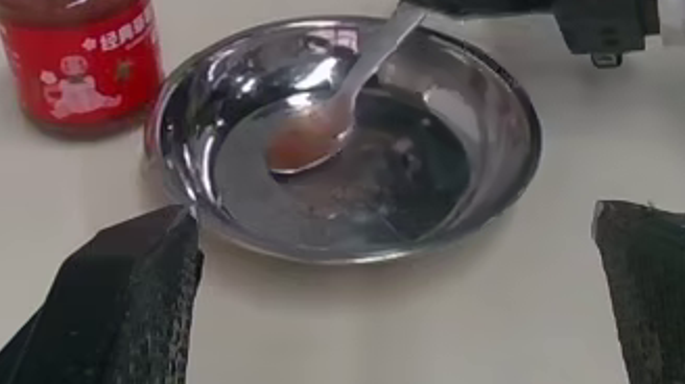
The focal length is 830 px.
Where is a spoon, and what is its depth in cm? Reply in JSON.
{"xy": [314, 136], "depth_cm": 31.7}
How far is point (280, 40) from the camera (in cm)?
33.7
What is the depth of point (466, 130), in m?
0.312
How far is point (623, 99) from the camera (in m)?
0.344
